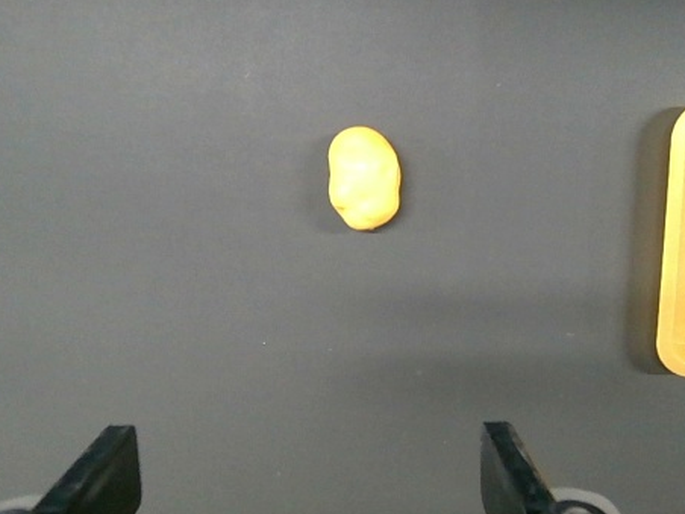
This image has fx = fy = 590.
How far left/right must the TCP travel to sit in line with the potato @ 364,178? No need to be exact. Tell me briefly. From here, 0.02 m right.
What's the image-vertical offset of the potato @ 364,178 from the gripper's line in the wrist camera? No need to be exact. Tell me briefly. 0.09 m up in the tool frame.
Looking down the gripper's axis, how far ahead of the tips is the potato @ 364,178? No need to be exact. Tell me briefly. 0.36 m more.
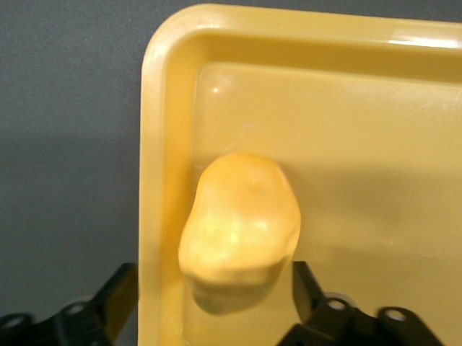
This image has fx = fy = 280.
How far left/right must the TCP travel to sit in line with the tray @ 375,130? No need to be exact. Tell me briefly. From here, 0.10 m right.
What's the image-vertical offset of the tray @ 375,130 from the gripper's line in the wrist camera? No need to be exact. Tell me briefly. 0.09 m up in the tool frame.
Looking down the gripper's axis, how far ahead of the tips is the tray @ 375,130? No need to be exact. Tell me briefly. 0.02 m more.
